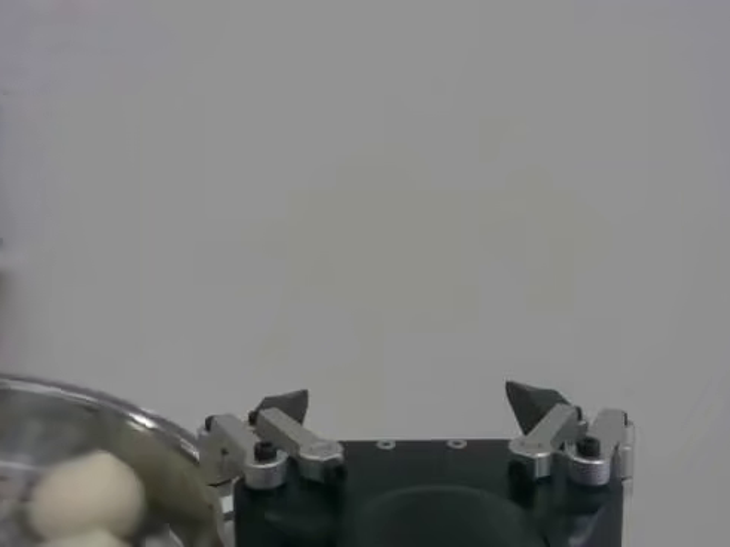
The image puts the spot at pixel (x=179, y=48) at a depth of 80.6 cm.
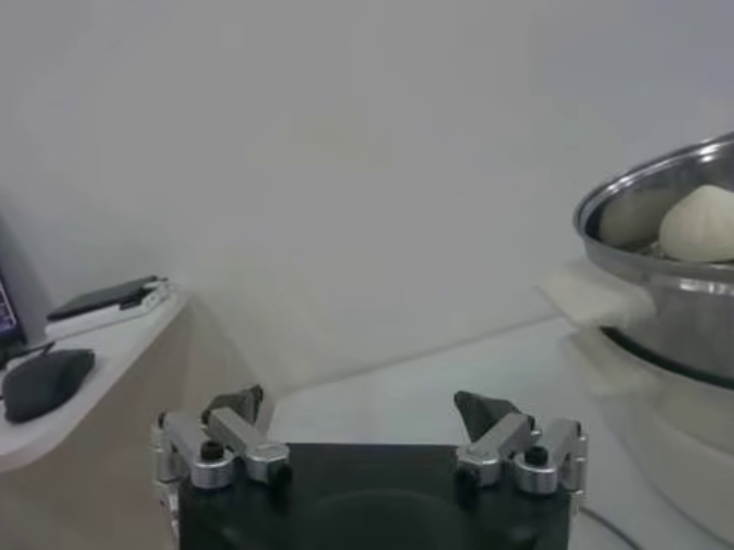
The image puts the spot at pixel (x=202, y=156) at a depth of 64.1 cm.
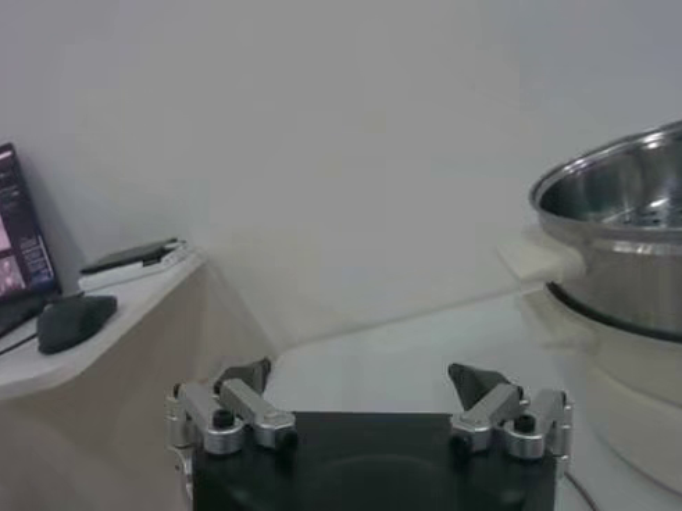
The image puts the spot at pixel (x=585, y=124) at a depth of 61.3 cm.
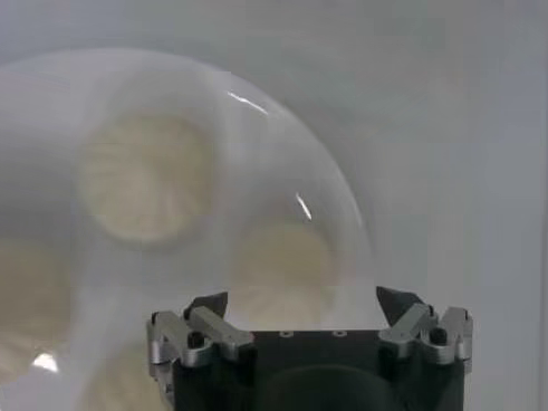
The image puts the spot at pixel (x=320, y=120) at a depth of 29.6 cm.
